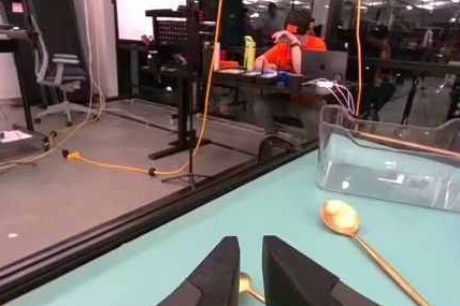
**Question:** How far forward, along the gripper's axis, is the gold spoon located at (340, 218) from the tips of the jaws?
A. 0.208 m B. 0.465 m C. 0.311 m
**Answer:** C. 0.311 m

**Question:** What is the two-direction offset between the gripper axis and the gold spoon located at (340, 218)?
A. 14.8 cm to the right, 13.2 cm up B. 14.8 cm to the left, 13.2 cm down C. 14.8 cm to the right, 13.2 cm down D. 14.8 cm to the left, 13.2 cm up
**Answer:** C. 14.8 cm to the right, 13.2 cm down

